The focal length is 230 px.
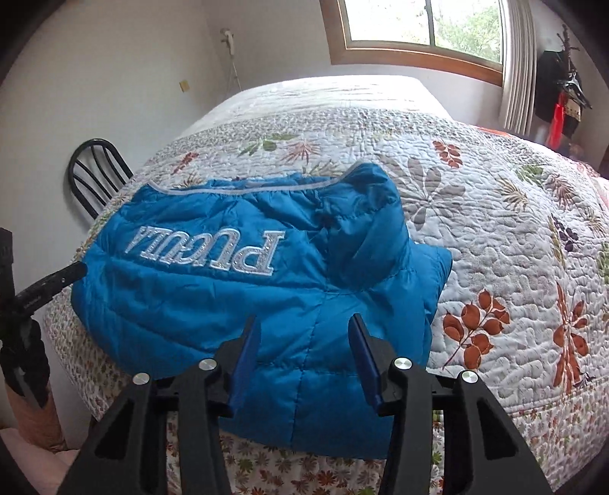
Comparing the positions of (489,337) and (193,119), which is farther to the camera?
(193,119)

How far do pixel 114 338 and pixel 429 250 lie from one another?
0.314m

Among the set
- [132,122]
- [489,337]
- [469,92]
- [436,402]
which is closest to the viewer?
[436,402]

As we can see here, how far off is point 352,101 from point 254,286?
672mm

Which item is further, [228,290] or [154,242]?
[154,242]

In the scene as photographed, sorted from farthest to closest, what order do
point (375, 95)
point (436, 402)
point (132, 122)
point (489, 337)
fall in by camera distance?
1. point (132, 122)
2. point (375, 95)
3. point (489, 337)
4. point (436, 402)

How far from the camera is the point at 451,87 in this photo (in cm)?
118.2

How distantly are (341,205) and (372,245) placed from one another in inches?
2.11

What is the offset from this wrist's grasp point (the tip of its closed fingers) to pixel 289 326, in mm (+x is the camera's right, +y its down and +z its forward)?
(-11, 8, 22)

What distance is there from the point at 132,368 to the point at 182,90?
6.009 ft

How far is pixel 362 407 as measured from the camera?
11.2 centimetres

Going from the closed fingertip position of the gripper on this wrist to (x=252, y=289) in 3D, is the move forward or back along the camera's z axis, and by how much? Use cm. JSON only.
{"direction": "forward", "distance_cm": 4.0}

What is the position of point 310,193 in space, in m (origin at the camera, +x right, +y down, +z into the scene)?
(0.006, -0.071, 0.242)

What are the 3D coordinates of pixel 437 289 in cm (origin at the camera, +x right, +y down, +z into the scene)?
(9.8, 2.2, 15.1)

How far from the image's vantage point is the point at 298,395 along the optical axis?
0.124m

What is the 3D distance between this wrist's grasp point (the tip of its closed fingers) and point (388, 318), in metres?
0.053

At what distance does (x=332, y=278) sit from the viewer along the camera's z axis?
17.4cm

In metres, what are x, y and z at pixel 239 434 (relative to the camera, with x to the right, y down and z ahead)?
(-0.046, 0.126, 0.129)

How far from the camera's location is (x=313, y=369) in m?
0.132

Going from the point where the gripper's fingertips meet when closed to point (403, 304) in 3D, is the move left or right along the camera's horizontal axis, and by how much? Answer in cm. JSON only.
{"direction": "right", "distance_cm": 6.3}

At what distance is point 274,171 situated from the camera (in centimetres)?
37.7

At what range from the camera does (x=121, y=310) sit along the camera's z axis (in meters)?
0.185

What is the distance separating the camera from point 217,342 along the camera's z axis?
150 millimetres

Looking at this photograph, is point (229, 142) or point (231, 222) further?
point (229, 142)

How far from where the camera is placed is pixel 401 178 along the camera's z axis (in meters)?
0.308

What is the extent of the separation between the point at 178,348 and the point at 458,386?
177 millimetres

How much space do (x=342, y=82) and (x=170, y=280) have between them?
1013mm
